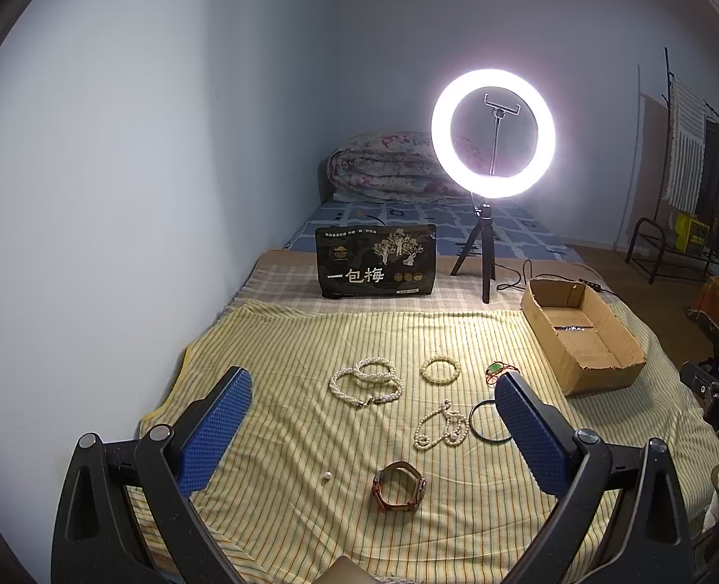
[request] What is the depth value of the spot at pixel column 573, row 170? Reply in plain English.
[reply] From the lens, the spot at pixel column 573, row 170 is about 152.4 cm away.
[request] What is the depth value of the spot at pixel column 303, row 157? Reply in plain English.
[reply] From the lens, the spot at pixel column 303, row 157 is about 104.1 cm away.
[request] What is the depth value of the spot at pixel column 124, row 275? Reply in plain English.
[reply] From the lens, the spot at pixel column 124, row 275 is about 31.2 cm away.
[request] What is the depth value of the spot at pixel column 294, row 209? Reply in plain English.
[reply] From the lens, the spot at pixel column 294, row 209 is about 99.3 cm away.
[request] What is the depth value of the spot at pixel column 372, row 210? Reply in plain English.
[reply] From the lens, the spot at pixel column 372, row 210 is about 121.5 cm away.
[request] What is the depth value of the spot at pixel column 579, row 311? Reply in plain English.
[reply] From the lens, the spot at pixel column 579, row 311 is about 52.5 cm away.
